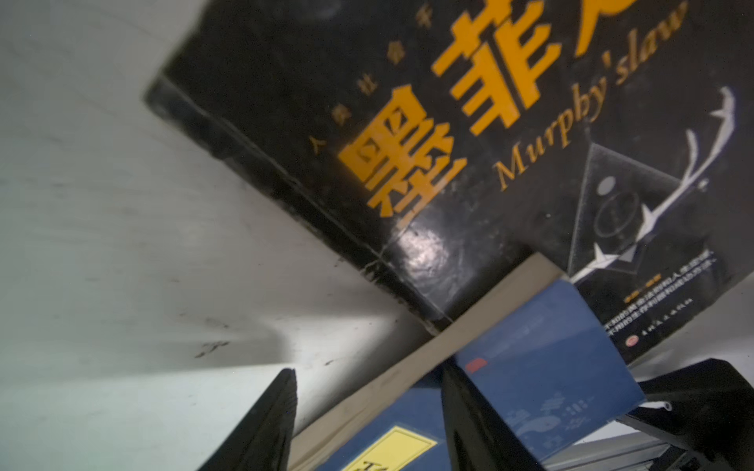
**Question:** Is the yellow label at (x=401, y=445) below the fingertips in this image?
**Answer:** Yes.

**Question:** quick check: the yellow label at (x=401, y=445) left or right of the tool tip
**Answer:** Right, no doubt.

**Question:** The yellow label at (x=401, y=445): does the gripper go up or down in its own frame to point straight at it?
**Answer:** Move down.

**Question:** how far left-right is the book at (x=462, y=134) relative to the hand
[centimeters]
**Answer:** I'd say 2.3 centimeters right.

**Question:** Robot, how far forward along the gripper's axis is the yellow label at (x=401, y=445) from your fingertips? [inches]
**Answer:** Looks like 0.3 inches.

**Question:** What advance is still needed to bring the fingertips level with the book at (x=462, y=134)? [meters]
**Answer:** I'd say 0.008 meters.

